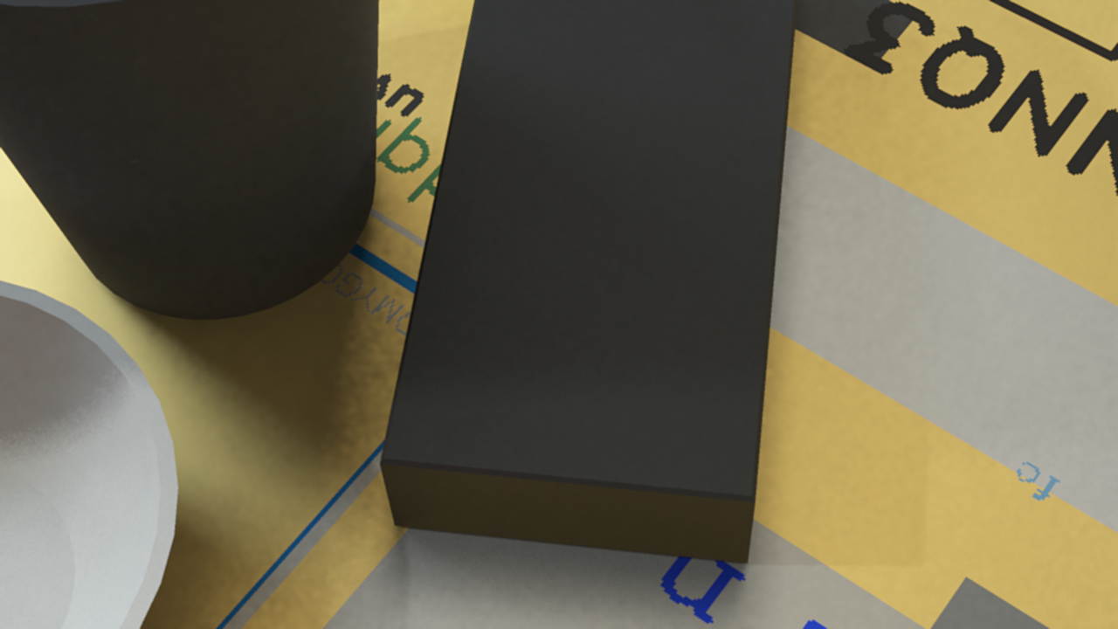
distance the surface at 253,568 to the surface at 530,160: 9.3 centimeters.
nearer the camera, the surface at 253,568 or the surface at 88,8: The surface at 88,8.
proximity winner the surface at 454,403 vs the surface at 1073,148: The surface at 454,403.
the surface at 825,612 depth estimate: 33.7 centimeters.
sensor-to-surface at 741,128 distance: 36.2 centimeters.
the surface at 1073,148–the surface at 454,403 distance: 14.7 centimeters.
